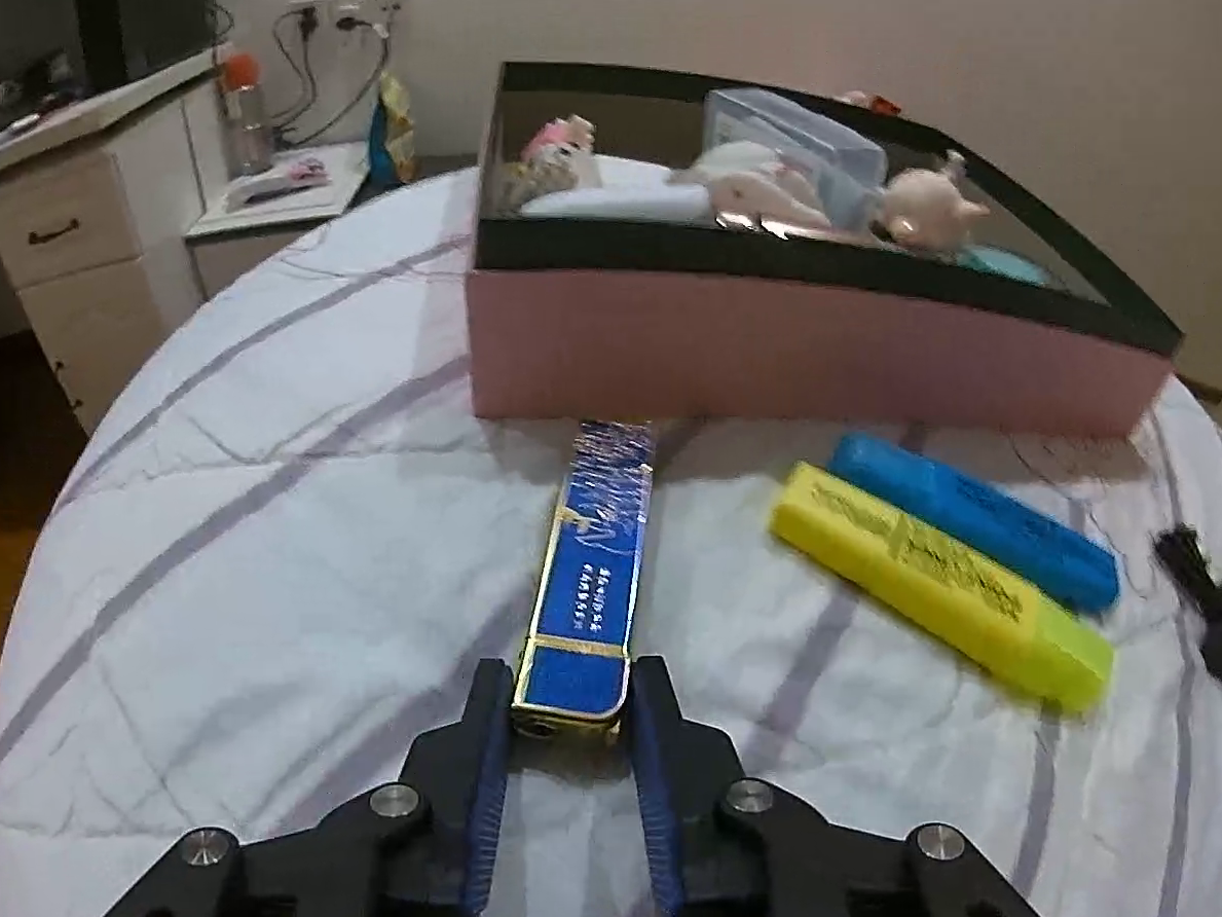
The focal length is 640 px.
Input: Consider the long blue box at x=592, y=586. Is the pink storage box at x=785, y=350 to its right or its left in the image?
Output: Right.
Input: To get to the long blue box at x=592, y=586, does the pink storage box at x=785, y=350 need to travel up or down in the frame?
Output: Down.
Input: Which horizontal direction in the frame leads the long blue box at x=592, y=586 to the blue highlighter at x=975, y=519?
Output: Right.
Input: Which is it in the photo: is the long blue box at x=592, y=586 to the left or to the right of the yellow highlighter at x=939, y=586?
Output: Left.
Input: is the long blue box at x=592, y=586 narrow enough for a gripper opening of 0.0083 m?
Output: No.
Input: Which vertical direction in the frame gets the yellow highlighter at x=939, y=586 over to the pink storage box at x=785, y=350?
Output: Up.
